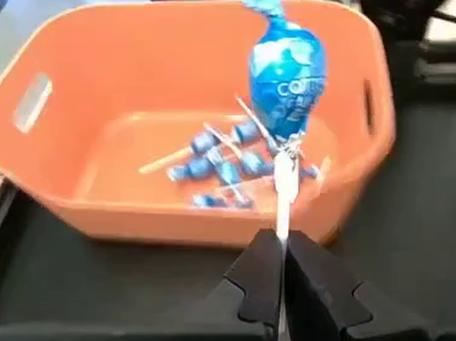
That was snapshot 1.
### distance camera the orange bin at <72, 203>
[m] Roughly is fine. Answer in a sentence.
It's roughly 0.28 m from the lens.

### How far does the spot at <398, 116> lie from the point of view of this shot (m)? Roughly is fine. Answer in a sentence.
It's about 0.39 m away.

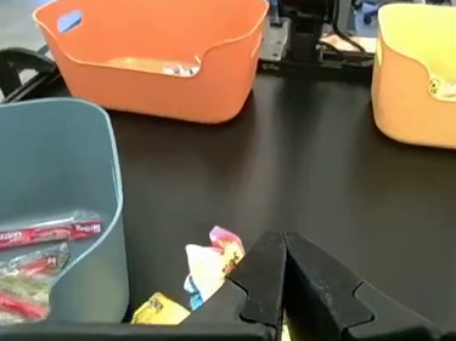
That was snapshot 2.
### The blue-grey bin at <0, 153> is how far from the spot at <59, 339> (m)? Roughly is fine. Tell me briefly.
0.36 m

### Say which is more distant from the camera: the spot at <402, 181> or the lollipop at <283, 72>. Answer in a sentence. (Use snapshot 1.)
I'd go with the spot at <402, 181>.

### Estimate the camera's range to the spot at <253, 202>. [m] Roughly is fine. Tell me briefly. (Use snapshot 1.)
Depth: 0.34 m.

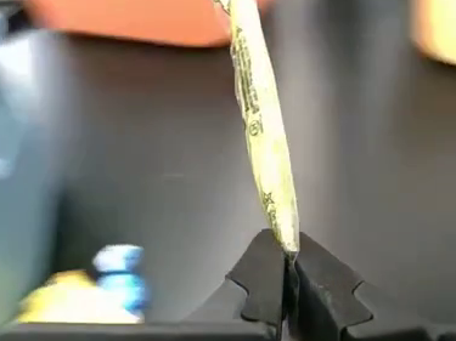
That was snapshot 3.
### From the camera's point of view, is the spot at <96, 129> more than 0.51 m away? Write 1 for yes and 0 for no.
0

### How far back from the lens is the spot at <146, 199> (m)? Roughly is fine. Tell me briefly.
About 0.29 m from the camera.

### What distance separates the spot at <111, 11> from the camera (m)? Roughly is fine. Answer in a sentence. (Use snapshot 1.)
That's 0.36 m.

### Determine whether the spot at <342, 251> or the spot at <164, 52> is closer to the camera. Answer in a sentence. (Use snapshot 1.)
The spot at <342, 251> is nearer the lens.

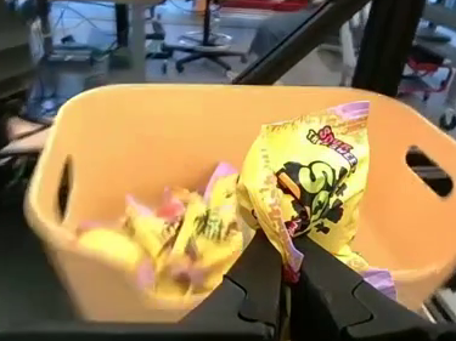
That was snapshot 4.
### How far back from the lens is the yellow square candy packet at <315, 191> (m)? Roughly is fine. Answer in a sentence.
The camera is 0.10 m from the yellow square candy packet at <315, 191>.

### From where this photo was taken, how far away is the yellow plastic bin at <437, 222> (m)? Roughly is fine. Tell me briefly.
Estimated at 0.28 m.

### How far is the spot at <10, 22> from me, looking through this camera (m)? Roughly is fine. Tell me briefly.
Estimated at 0.31 m.

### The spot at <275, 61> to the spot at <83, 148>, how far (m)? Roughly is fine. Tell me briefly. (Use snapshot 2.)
~0.38 m

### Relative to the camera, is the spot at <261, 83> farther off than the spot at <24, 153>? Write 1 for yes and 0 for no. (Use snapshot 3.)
0

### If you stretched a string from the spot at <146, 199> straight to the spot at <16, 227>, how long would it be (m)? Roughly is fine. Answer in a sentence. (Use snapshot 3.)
I'd say 0.09 m.

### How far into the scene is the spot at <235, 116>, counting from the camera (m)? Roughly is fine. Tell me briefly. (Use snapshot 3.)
Around 0.34 m.

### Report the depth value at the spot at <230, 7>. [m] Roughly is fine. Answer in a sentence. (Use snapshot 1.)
The camera is 0.35 m from the spot at <230, 7>.

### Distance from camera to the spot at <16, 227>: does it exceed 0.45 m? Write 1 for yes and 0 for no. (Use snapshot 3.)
0

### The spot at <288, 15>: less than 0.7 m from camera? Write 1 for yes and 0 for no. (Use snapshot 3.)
1

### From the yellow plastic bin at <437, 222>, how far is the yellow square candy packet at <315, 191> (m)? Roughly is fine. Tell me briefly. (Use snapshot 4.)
Estimated: 0.22 m.

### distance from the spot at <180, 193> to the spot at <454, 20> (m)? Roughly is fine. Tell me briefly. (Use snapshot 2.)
~0.45 m

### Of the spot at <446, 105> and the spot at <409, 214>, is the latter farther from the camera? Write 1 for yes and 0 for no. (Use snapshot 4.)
0

